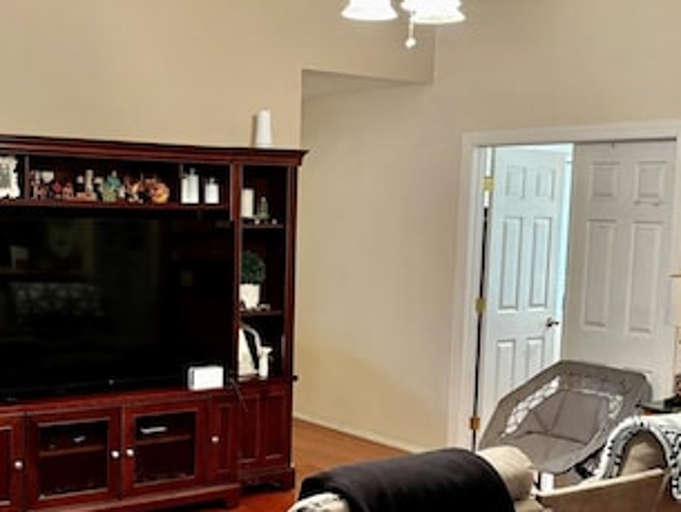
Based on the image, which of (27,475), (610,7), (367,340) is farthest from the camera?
(367,340)

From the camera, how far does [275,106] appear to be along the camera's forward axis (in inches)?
238

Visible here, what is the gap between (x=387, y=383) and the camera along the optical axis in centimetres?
706

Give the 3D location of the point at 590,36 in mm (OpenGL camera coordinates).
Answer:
(1346, 1176, -5830)

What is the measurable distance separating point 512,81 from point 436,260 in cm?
120

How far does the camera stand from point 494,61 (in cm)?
635

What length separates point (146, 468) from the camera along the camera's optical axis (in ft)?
17.1

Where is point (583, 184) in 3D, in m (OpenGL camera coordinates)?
(1.35, 0.39, -5.94)

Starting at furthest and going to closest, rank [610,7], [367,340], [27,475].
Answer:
[367,340]
[610,7]
[27,475]

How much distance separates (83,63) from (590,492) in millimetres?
3588

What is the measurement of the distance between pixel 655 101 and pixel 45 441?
352 cm

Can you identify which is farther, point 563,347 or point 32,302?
point 563,347

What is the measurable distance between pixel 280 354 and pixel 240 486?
0.79 meters

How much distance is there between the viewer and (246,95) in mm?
5925

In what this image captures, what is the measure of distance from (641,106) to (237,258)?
7.37 ft

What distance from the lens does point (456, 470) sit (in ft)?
8.54

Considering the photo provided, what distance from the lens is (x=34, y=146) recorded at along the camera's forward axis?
4794 millimetres

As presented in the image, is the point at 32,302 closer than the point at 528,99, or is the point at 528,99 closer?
the point at 32,302

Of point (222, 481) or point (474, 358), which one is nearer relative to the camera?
point (222, 481)

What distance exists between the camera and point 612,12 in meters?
5.71

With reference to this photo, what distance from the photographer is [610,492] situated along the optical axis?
2936mm

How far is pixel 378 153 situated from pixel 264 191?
1432 millimetres

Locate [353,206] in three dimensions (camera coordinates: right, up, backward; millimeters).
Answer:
(88, 337, -7292)
